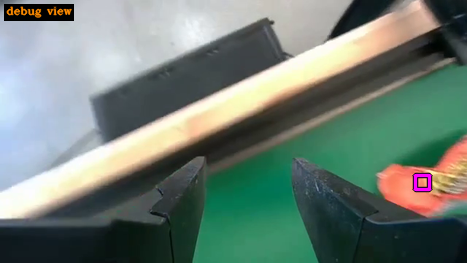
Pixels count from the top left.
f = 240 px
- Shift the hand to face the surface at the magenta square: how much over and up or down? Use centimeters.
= right by 9.9, down by 1.9
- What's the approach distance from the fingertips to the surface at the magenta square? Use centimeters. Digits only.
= 1.9
